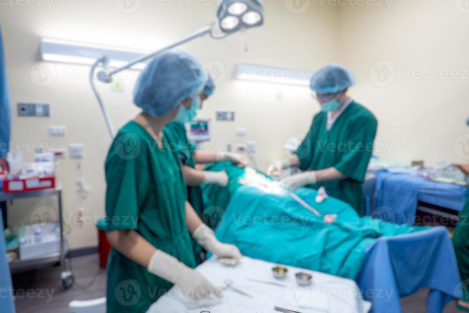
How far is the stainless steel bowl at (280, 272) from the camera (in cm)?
114.3
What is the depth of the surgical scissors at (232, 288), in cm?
105.5
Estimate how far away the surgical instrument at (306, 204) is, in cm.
185.4
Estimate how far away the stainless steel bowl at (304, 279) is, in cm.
111.9
